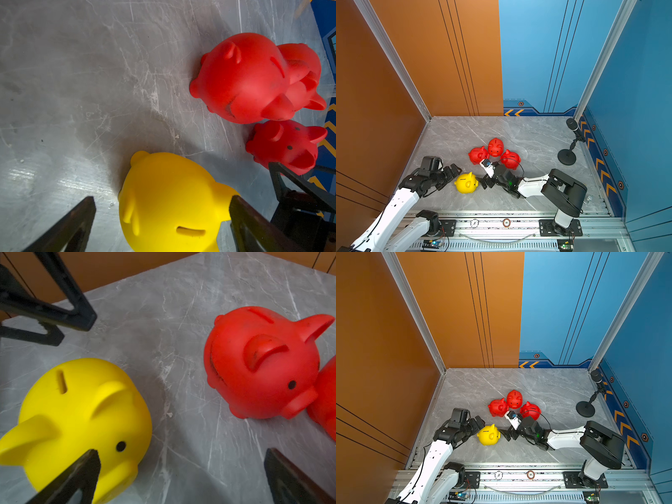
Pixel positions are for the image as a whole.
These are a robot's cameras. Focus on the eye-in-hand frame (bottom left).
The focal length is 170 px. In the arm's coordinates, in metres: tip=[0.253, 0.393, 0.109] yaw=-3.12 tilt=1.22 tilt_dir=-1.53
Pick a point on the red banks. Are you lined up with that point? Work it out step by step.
Red banks: at (261, 363)
Where the gripper would land if lowered straight down: (189, 489)
Error right in the picture: about 0.064 m
Error up in the picture: about 0.067 m
Picture right, in the arm's axes = (cos(yaw), sin(yaw)) = (cos(-3.12), sin(-3.12)) = (-1.000, -0.022)
Picture up, in the arm's axes = (-sin(yaw), cos(yaw)) = (0.022, -1.000)
Move = error right * picture right + error up * picture up = 0.064 * (-1.000, -0.022) + 0.067 * (0.022, -1.000) = (-0.063, -0.068) m
New position = tip + move = (0.253, 0.393) + (-0.063, -0.068) = (0.190, 0.325) m
Distance to move = sqrt((-0.063)^2 + (-0.068)^2) = 0.093 m
Lined up (within 0.02 m)? 0.093 >= 0.02, so no
